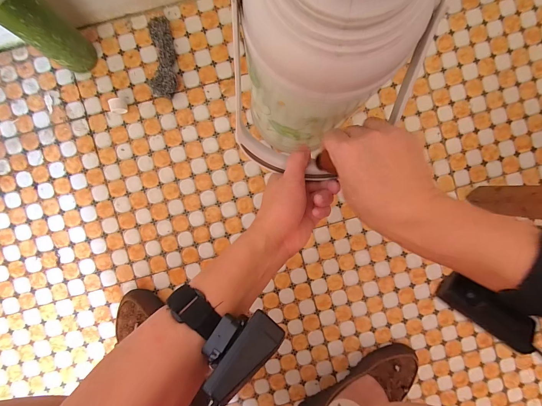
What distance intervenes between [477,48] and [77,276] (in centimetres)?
82.1

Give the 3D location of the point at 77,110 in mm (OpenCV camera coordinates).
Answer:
(-338, -162, 487)

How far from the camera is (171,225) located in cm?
50.0

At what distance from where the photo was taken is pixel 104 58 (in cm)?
48.4

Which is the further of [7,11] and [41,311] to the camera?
[41,311]

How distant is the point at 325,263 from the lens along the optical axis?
51.0 cm

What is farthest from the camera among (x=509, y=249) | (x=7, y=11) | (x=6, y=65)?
(x=6, y=65)

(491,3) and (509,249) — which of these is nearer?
(509,249)

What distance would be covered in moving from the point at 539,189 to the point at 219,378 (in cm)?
45.8

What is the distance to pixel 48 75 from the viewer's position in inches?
18.82

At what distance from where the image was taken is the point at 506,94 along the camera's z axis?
49.5 centimetres

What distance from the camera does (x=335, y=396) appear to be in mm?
472

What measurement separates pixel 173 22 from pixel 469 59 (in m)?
0.525

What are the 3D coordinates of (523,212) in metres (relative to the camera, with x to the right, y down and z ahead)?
(0.352, 0.013, 0.389)

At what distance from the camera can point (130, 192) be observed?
0.497 meters

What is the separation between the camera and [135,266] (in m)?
0.503

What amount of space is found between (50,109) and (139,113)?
15.0 cm

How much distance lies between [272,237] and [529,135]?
0.534m

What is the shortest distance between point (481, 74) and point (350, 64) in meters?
0.450

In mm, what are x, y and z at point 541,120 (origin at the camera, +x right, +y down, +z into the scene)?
(478, -146, 493)

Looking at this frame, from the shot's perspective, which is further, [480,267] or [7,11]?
[7,11]

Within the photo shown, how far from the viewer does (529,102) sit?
49.5cm

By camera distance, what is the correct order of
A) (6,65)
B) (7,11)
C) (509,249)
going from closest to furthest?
1. (509,249)
2. (7,11)
3. (6,65)
